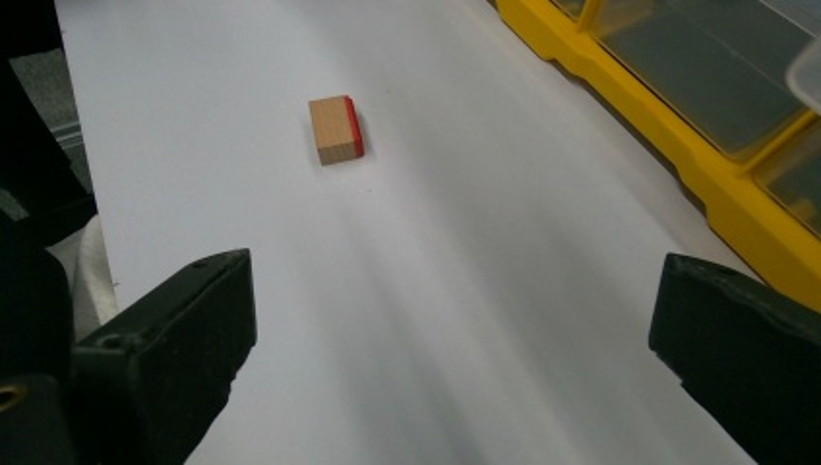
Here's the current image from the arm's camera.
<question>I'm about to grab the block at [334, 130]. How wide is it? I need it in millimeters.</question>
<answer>Approximately 24 millimeters.</answer>
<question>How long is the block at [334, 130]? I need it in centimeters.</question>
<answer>Approximately 3.9 centimeters.</answer>
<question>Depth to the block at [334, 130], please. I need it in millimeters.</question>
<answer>Approximately 228 millimeters.</answer>
